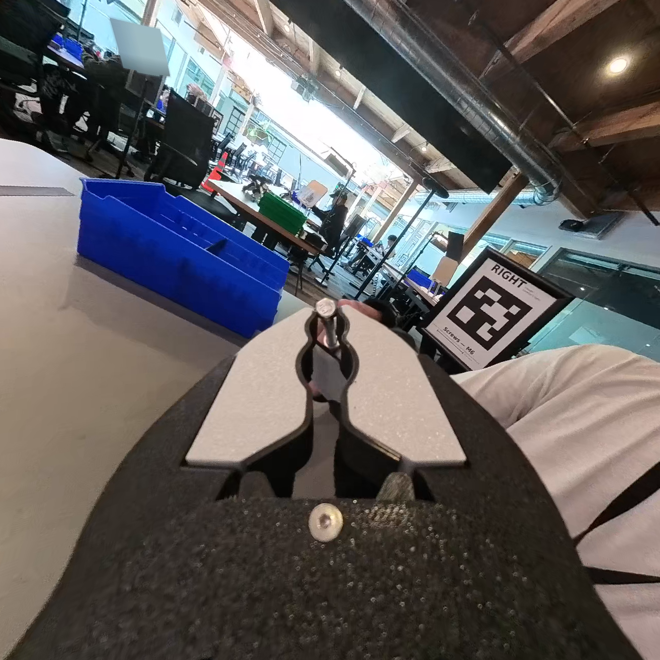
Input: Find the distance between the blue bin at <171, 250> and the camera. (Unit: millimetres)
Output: 383 mm
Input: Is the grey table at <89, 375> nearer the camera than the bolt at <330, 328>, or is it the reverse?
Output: The bolt
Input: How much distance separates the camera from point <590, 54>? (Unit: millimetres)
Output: 2503 mm
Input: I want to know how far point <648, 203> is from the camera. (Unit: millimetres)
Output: 3256 mm
